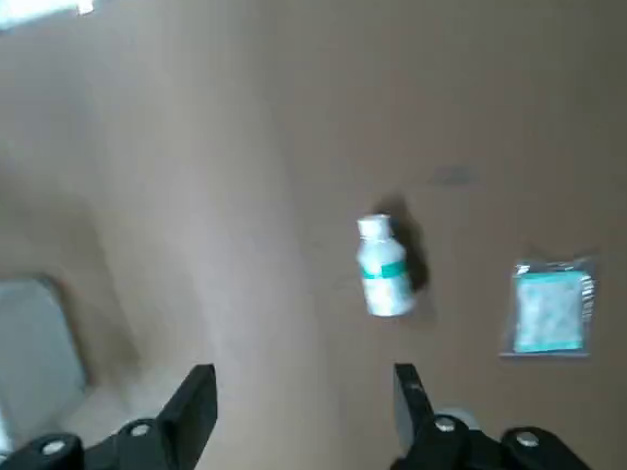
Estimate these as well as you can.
Q: Does the width of the bottle exceed 1.2 inches? Return a boolean.
A: true
Q: What is the longest measurement of the bottle (inches)? Reply in plain English.
A: Probably 4.1 inches.
Q: Give the depth of the bottle relative to the camera. Measure in inches. Reply in plain English.
A: Estimated at 16.5 inches.
